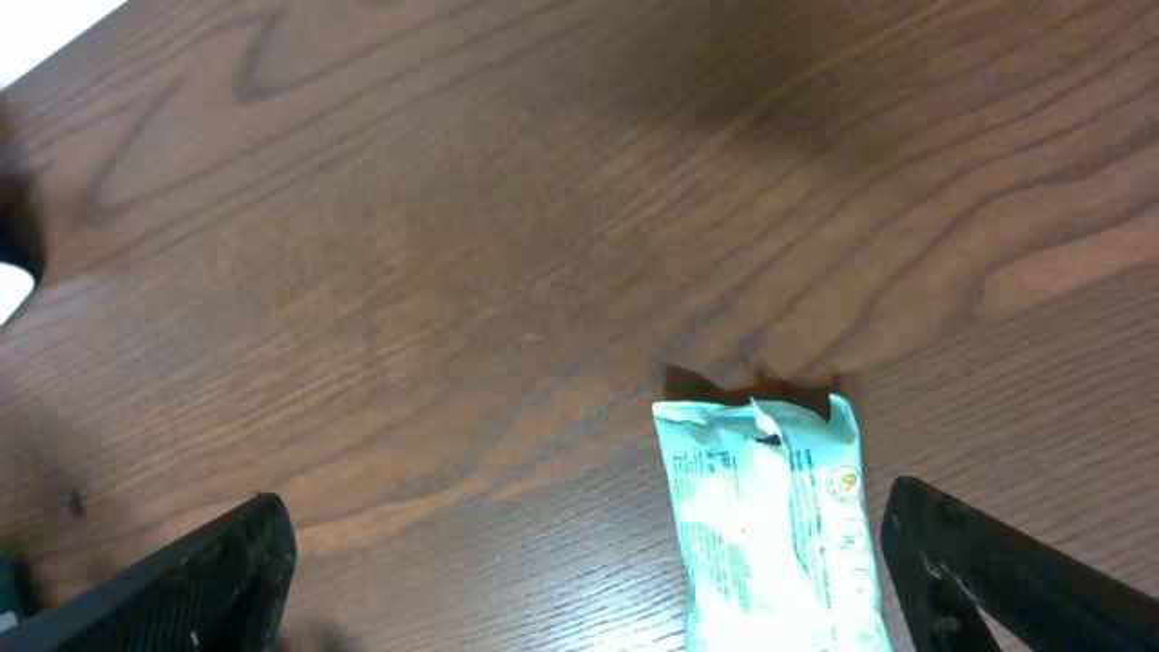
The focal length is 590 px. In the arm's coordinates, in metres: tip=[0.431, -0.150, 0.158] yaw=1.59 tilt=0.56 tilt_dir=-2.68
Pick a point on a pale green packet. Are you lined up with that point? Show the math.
Pale green packet: pixel (763, 464)
Where the gripper would land: (671, 437)
Gap right in the picture ≈ 0.035 m
Gap up in the picture ≈ -0.008 m
Picture right, in the arm's axes = (cos(yaw), sin(yaw)) = (cos(1.59), sin(1.59)) = (-0.019, 1.000)
Picture up, in the arm's axes = (-sin(yaw), cos(yaw)) = (-1.000, -0.019)
Move = gap right × picture right + gap up × picture up = 0.035 × (-0.019, 1.000) + (-0.008) × (-1.000, -0.019) = (0.007, 0.035) m
Goal = tip + move = (0.431, -0.150) + (0.007, 0.035) = (0.438, -0.115) m
Length of the move = √(0.007² + 0.035²) = 0.036 m
Lined up (within 0.02 m)? 0.036 ≥ 0.02, so no
